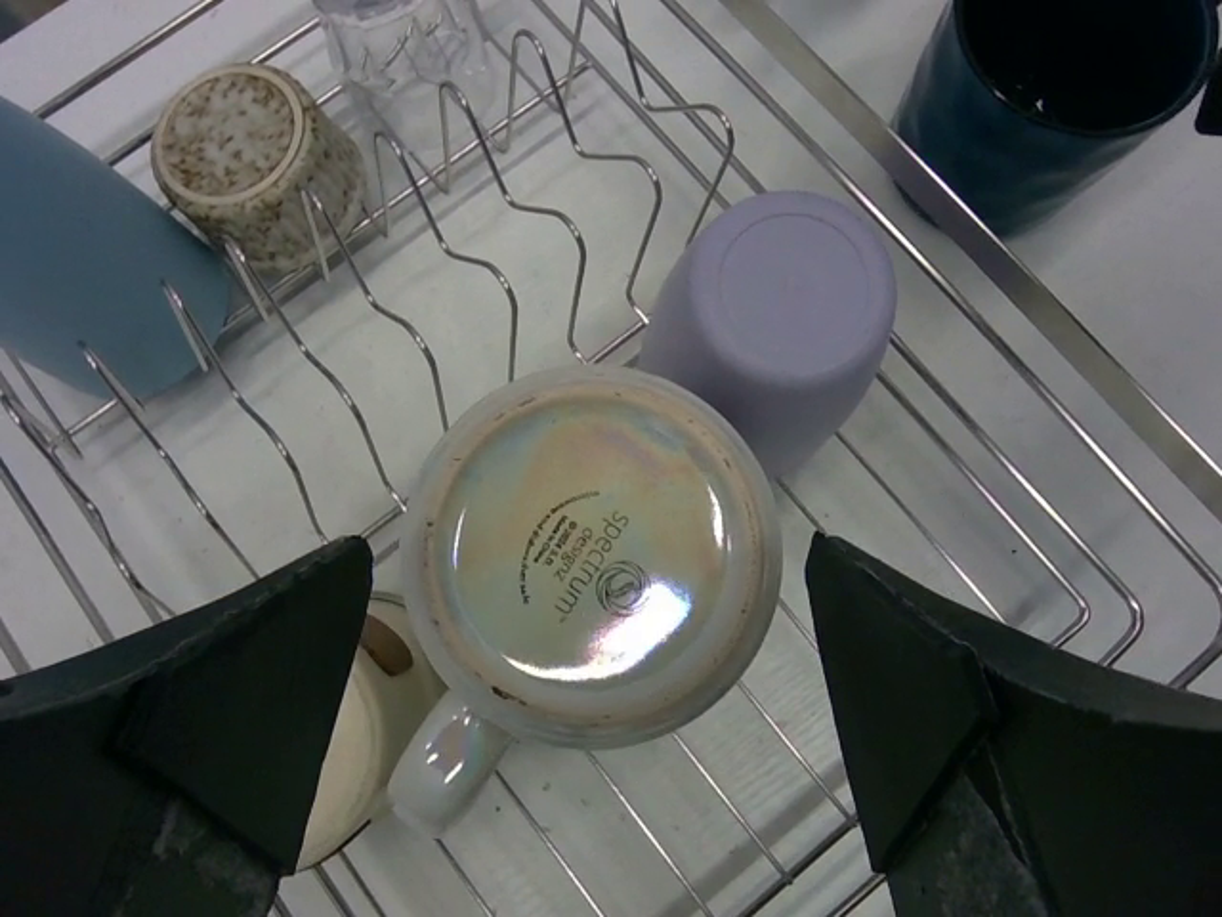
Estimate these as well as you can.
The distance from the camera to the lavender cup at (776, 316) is 7 in.
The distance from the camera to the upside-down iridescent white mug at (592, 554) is 7 in.
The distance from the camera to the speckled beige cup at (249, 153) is 11 in.
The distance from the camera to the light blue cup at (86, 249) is 9 in.
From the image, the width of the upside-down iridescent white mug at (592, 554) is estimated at 3 in.
